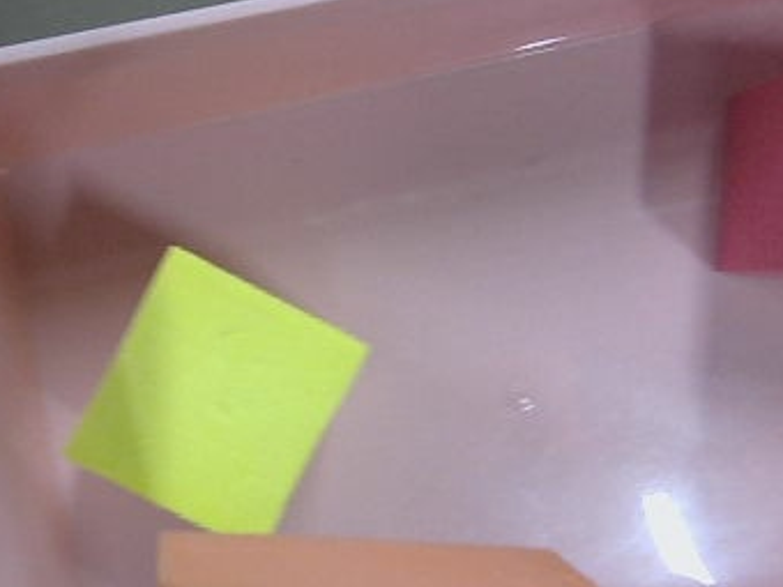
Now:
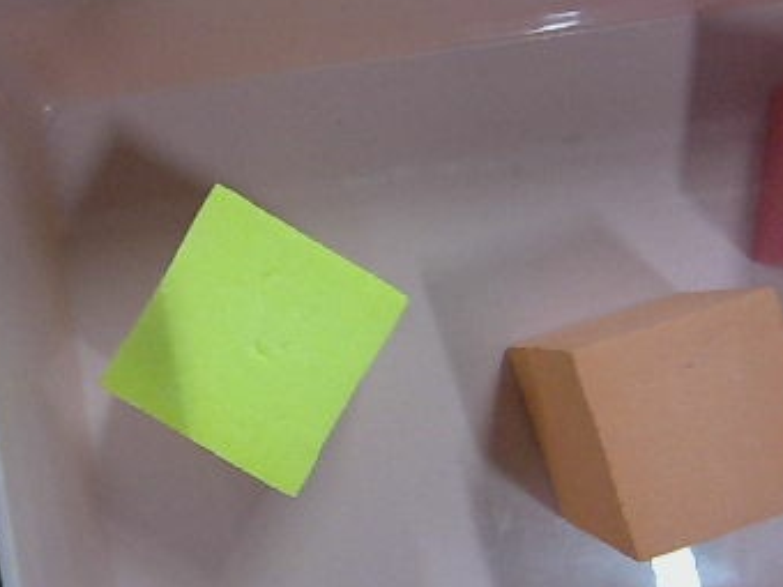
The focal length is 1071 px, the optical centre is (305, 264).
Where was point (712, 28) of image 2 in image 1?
[668, 38]
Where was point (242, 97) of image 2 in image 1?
[197, 140]
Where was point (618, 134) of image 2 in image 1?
[576, 153]
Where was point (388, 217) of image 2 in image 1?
[350, 251]
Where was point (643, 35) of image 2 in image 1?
[597, 52]
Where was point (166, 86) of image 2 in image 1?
[120, 134]
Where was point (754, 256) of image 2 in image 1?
[717, 266]
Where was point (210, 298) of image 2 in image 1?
[171, 360]
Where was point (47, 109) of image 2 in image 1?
[1, 165]
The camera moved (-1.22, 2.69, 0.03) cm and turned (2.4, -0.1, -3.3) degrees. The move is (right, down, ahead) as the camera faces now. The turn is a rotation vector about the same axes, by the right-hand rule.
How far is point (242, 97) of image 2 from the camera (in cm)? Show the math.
Match in image 1: (197, 140)
Lens distortion: small
With the camera's turn undone = (197, 140) rotated by (-2.4, 0.1, 3.3) degrees = (205, 179)
Parallax in y = 179 - 97 = 82 px
Pixels from centre = 179 - 264 = -85 px
Depth = (focal length · move down - pixels from centre · move ahead) / parallax = (1071 · 2.69 - (-85) · 0.03) / 82 = (2880.99 - (-2.55)) / 82 = 2883.54 / 82 = 35.2 cm
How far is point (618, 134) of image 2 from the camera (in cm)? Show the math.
Match in image 1: (576, 153)
Lens distortion: small
With the camera's turn undone = (576, 153) rotated by (-2.4, 0.1, 3.3) degrees = (582, 214)
Parallax in y = 214 - 134 = 80 px
Pixels from centre = 214 - 264 = -50 px
Depth = (focal length · move down - pixels from centre · move ahead) / parallax = (1071 · 2.69 - (-50) · 0.03) / 80 = (2880.99 - (-1.5)) / 80 = 2882.49 / 80 = 36.0 cm
